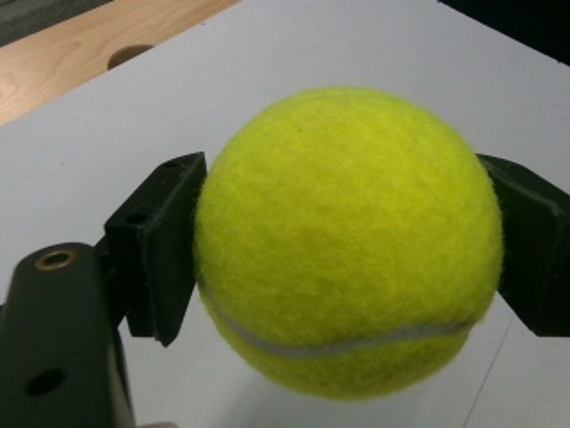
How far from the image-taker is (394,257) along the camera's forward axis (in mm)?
69

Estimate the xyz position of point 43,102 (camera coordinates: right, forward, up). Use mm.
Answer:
(-174, 291, 81)

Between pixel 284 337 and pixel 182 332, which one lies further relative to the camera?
pixel 182 332

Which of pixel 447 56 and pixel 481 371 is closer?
pixel 481 371

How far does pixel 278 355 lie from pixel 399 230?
0.036m

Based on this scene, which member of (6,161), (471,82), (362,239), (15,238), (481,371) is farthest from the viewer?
(471,82)

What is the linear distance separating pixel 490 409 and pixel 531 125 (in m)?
0.215

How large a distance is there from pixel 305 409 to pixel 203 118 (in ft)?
0.614

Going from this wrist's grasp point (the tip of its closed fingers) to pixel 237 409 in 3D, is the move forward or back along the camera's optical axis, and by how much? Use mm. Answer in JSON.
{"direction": "forward", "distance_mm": 60}

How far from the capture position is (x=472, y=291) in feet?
0.246

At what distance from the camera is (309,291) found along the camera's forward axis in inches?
2.84

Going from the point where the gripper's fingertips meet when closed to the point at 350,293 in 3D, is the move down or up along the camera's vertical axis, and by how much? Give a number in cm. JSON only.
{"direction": "down", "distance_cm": 1.9}

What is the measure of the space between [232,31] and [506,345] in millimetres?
297

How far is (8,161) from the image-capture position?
0.233 m

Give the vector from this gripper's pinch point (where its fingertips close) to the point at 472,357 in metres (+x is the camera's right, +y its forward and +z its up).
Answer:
(0.081, 0.077, -0.076)

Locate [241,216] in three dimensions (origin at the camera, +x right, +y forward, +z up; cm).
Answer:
(-0.8, 7.7, -0.1)

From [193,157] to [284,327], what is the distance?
0.179 feet

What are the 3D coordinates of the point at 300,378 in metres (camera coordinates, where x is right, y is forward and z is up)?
(0.003, 0.081, -0.035)

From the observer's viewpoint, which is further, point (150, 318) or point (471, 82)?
point (471, 82)

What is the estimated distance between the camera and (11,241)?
205 millimetres

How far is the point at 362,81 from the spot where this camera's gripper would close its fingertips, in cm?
21.9

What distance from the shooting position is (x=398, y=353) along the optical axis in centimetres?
7.4

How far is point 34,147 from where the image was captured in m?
0.240

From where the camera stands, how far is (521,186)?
0.087 m

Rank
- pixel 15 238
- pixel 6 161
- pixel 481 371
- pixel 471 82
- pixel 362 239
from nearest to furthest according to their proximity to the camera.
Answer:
pixel 362 239
pixel 481 371
pixel 15 238
pixel 6 161
pixel 471 82

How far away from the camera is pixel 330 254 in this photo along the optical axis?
70mm

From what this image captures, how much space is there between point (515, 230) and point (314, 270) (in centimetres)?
5.2
